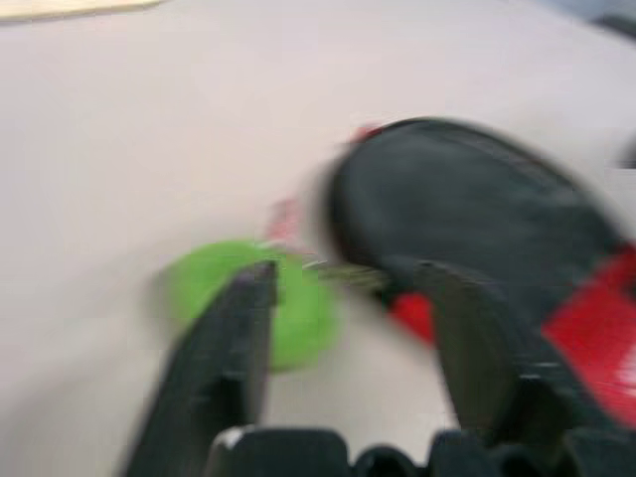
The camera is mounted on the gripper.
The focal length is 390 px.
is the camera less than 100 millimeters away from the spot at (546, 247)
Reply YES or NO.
NO.
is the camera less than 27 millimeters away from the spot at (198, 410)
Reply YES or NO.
NO.
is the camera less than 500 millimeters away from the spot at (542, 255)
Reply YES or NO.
YES.
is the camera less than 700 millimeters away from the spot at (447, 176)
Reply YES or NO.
YES.
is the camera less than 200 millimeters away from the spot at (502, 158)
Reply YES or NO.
NO.
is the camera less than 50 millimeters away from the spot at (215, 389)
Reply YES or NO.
NO.
